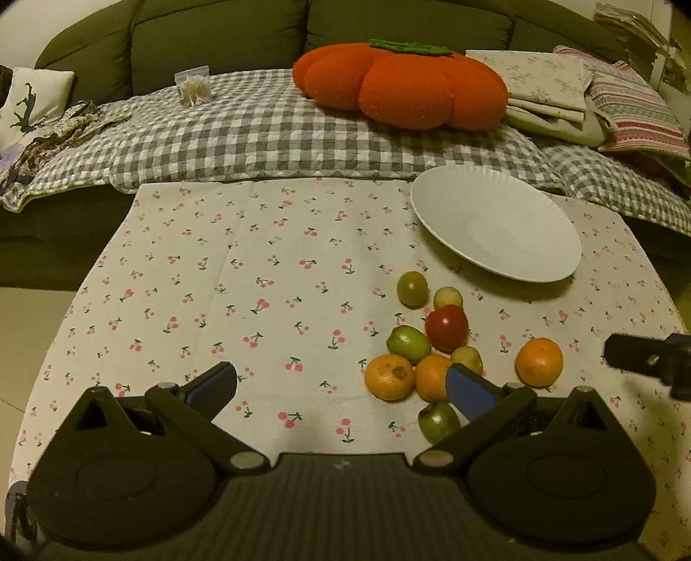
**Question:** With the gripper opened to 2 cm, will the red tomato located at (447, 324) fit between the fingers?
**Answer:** no

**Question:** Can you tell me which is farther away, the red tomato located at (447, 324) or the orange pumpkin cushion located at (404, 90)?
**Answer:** Out of the red tomato located at (447, 324) and the orange pumpkin cushion located at (404, 90), the one further from the camera is the orange pumpkin cushion.

